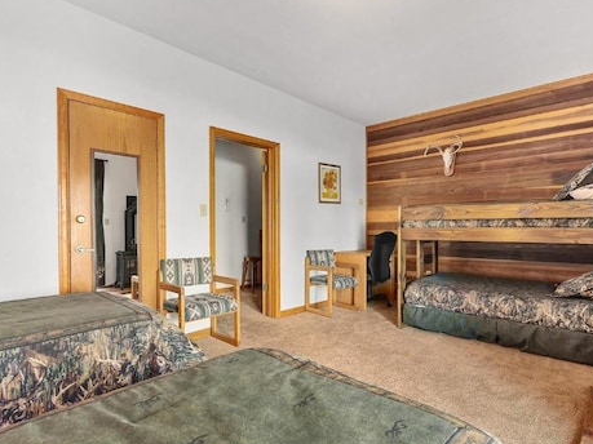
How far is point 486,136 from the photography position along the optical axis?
4.01 metres

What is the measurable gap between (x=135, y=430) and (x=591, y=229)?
10.7 ft

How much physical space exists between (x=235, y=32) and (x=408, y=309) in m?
3.02

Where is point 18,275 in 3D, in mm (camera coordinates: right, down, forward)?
(-1801, 356, 2578)

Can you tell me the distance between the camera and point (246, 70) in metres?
3.65

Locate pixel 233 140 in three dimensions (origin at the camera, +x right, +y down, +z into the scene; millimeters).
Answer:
(-643, -875, 3878)

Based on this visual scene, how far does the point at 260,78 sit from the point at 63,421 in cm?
351

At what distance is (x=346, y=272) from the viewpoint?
183 inches

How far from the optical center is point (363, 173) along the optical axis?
532cm

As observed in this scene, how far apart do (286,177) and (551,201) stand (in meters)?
2.76

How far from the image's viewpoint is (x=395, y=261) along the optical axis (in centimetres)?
477

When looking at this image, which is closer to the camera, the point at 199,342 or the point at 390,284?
the point at 199,342

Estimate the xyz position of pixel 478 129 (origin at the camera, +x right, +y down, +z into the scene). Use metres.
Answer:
(2.26, -1.14, 4.08)

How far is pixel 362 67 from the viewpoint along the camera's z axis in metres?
3.40

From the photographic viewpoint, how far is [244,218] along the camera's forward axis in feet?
20.5

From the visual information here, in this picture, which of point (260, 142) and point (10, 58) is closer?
point (10, 58)

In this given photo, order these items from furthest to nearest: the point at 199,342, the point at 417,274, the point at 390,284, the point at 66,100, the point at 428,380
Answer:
the point at 390,284, the point at 417,274, the point at 199,342, the point at 66,100, the point at 428,380

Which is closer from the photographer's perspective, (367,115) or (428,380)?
(428,380)

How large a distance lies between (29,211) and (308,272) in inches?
108

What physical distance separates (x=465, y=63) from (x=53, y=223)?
3.66 m

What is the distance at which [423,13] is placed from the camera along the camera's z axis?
2.46 m

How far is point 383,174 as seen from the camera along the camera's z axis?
516 centimetres

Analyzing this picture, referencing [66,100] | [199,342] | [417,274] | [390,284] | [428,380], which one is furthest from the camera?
[390,284]
